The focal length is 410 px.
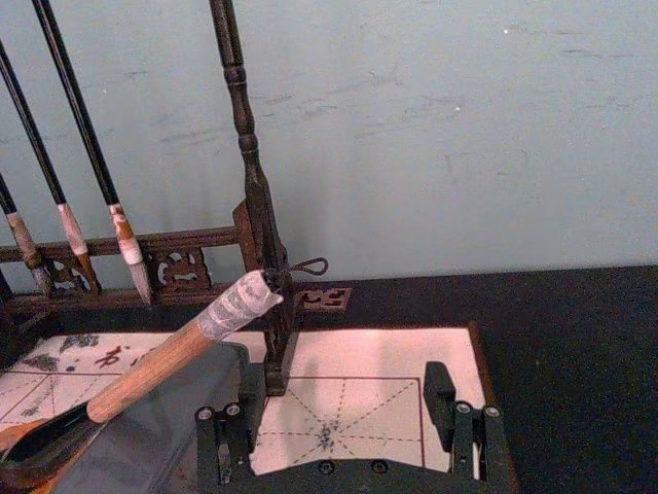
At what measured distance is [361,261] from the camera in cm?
40.9

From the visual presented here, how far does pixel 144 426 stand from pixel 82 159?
32.5 cm

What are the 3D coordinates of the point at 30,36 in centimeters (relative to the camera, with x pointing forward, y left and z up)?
(36.3, 26.7, 19.0)

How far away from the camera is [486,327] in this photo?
31.4cm

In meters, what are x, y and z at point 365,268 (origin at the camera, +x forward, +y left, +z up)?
(0.411, -0.040, -0.021)

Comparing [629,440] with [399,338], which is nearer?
[629,440]

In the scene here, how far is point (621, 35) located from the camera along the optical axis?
0.297m

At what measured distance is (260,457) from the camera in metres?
0.235

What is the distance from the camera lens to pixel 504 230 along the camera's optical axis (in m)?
0.373

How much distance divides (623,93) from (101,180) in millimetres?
391

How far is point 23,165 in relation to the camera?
421mm

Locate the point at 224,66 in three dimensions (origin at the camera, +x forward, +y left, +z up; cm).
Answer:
(23.9, 6.0, 10.7)

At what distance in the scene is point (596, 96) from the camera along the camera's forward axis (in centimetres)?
31.6

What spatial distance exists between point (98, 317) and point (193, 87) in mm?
244

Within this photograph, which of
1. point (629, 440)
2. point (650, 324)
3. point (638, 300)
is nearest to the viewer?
point (629, 440)

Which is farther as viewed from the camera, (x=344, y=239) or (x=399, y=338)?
(x=344, y=239)

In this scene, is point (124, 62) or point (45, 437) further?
point (124, 62)

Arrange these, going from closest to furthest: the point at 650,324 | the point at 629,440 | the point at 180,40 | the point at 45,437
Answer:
the point at 45,437 → the point at 629,440 → the point at 650,324 → the point at 180,40

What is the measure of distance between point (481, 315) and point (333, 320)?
0.122 meters

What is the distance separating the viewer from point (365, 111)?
1.140 ft

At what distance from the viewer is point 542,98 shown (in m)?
0.322

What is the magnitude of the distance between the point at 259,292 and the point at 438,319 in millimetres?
227

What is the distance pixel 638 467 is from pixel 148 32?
1.495 ft
